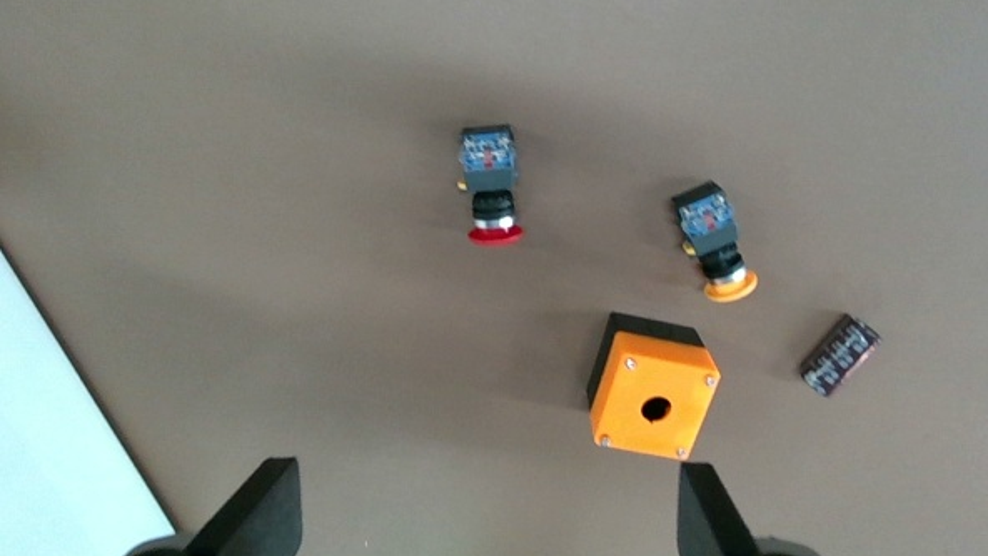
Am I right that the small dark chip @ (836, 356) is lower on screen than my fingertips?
No.

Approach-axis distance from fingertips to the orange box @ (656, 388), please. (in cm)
Roughly 28.2 centimeters.

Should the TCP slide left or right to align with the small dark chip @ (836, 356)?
I'm going with right.

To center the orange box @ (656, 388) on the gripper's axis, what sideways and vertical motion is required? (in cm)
To line the gripper up with the orange box @ (656, 388) in its own frame, it should move 9.7 centimeters to the right and 7.5 centimeters down.

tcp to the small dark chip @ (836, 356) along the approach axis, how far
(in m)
Something like 0.325 meters.

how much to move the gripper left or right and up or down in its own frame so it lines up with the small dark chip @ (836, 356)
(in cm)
The gripper should go 24.5 centimeters to the right and 6.6 centimeters down.

